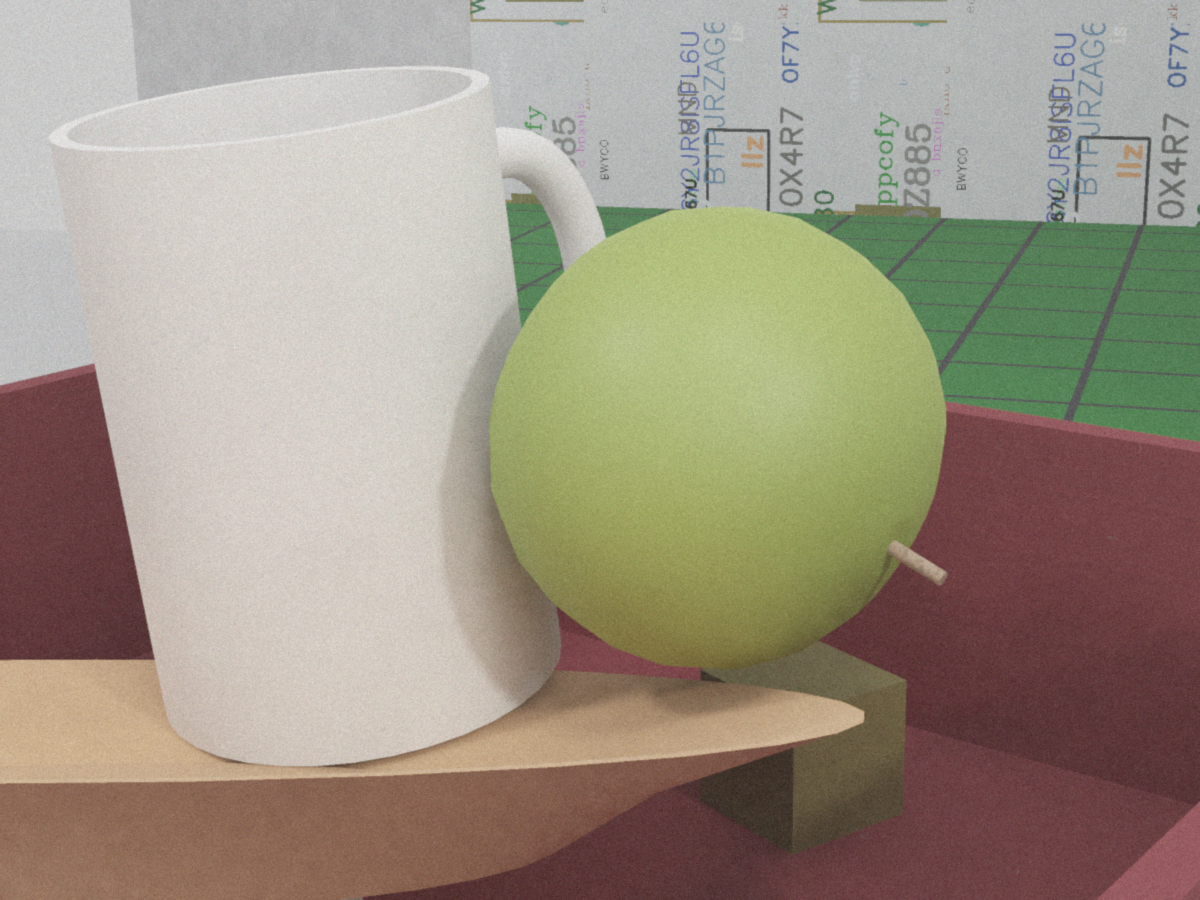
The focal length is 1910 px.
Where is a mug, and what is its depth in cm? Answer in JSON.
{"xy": [316, 399], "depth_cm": 31.6}
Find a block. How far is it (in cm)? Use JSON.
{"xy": [823, 770], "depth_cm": 36.1}
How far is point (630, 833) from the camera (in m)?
0.371
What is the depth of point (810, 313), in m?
0.297
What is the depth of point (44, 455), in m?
0.433
